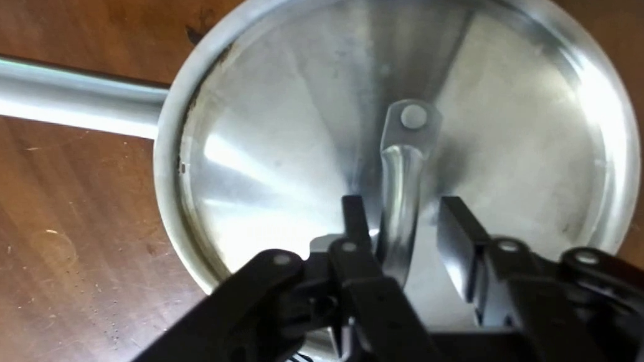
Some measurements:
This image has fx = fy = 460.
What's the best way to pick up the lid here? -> Grip the raised metal handle across its middle and lift it straight up.
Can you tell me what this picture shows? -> A black gripper reaches over the handle of a shiny metal lid on a long-handled silver pan, which sits on a worn brown wooden surface.
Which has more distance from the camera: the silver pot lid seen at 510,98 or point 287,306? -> silver pot lid seen at 510,98
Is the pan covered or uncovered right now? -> It is covered, with a lid resting on top.
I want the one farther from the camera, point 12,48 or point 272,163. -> point 12,48
